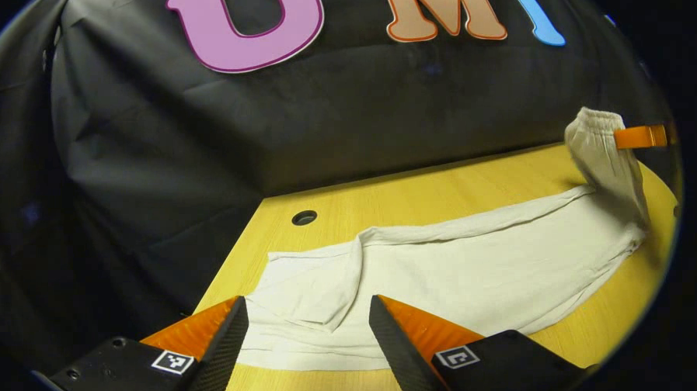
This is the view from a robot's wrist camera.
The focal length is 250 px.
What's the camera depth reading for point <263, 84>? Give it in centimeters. Roughly 38.9 centimeters from the viewpoint.
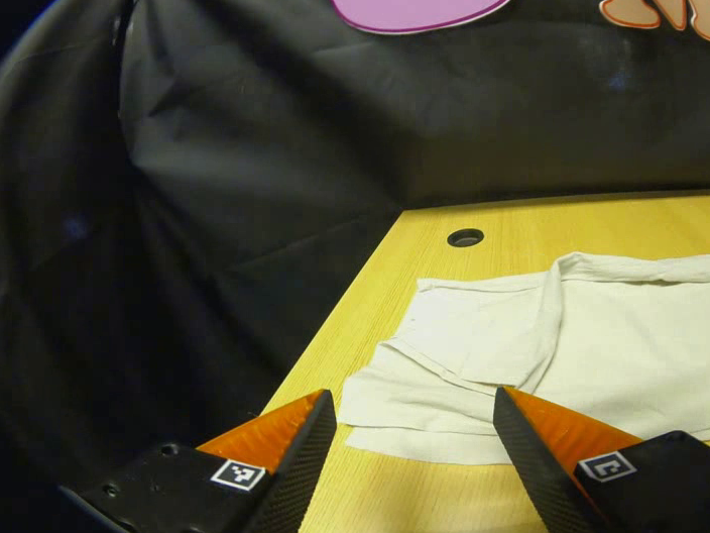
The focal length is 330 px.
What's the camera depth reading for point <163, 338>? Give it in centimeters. Roughly 48.6 centimeters from the viewpoint.
